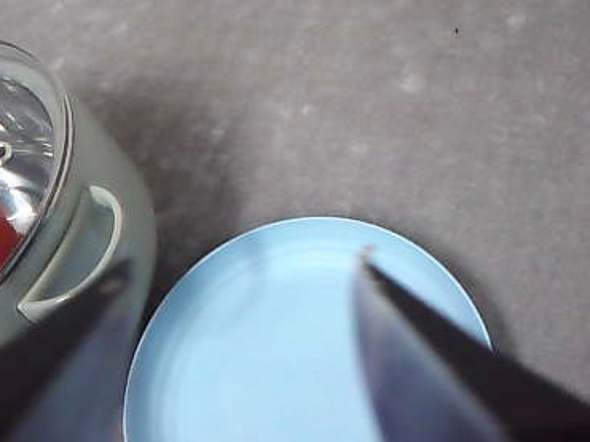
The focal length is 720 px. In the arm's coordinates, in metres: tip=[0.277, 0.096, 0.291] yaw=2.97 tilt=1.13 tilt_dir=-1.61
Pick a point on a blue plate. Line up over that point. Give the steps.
Blue plate: pixel (244, 372)
Spot straight below the gripper: below the image
Error right in the image: about -0.071 m
Error up in the image: about 0.110 m
Image right, in the arm's axes = (cos(yaw), sin(yaw)) = (cos(2.97), sin(2.97)) = (-0.985, 0.171)
Image up, in the arm's axes = (-sin(yaw), cos(yaw)) = (-0.171, -0.985)
Move = error right * image right + error up * image up = -0.071 * (-0.985, 0.171) + 0.110 * (-0.171, -0.985) = (0.051, -0.120) m
Goal = tip + move = (0.277, 0.096) + (0.051, -0.120) = (0.328, -0.024) m
Distance to move = sqrt(0.051^2 + (-0.120)^2) = 0.130 m
Lined up before moving (within 0.02 m)? 0.130 >= 0.02, so no
